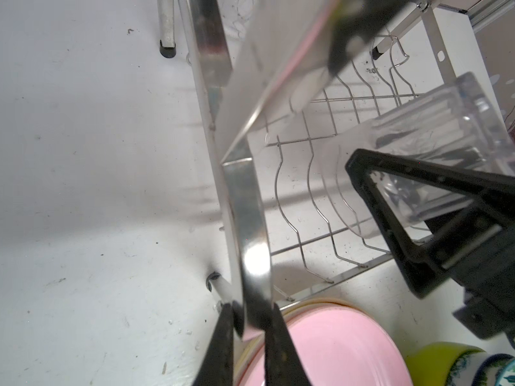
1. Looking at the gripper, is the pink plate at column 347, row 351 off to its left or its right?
right
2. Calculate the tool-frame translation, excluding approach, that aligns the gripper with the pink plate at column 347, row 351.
97 mm to the right, 139 mm down
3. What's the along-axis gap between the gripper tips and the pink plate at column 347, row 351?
roughly 59 mm
